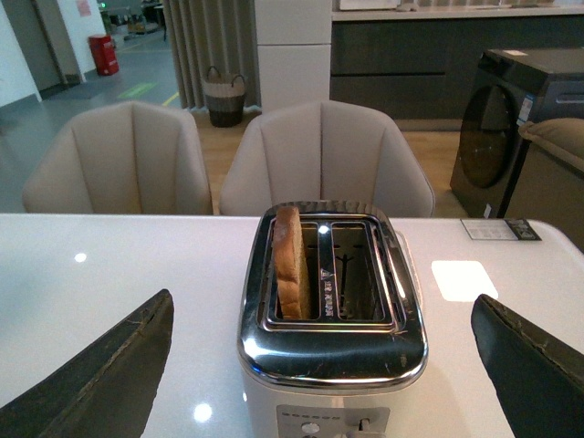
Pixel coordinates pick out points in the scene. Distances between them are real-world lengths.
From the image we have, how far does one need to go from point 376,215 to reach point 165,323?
1.166ft

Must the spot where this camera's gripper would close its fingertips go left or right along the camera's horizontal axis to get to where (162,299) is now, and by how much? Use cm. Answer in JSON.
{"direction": "left", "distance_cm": 4.1}

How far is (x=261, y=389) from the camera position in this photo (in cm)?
26.5

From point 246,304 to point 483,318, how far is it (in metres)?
0.239

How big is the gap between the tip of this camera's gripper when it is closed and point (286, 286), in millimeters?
220

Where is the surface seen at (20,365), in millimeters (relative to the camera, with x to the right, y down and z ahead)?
(-366, 192, 485)

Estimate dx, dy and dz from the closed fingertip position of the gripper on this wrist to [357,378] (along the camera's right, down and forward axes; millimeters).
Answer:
(38, 87, 155)

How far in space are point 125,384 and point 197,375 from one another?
0.433 metres

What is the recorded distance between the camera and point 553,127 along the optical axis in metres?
1.411

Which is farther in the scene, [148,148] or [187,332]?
[148,148]

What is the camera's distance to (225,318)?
0.547 meters

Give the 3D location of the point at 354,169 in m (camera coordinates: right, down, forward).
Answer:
(0.153, -0.133, 0.897)

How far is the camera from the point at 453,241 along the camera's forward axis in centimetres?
70.5

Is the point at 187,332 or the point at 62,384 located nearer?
the point at 62,384

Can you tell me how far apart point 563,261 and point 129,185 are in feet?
3.304

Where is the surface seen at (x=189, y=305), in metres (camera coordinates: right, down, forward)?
(-0.163, 0.130, 0.574)

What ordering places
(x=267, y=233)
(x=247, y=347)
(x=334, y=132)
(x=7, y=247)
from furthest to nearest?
1. (x=334, y=132)
2. (x=7, y=247)
3. (x=267, y=233)
4. (x=247, y=347)

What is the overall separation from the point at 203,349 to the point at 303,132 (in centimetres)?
57.2

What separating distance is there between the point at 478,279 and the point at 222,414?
0.459 meters

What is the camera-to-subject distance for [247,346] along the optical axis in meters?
0.277

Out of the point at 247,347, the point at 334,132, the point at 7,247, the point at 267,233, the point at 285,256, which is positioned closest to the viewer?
the point at 247,347

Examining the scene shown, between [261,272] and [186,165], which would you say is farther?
[186,165]

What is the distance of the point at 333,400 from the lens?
259 millimetres

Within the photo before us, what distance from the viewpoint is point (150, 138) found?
939mm

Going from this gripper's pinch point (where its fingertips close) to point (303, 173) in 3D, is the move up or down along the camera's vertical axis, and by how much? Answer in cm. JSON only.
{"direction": "up", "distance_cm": 14.4}

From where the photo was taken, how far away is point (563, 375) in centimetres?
7.0

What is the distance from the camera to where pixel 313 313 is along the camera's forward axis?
0.334 m
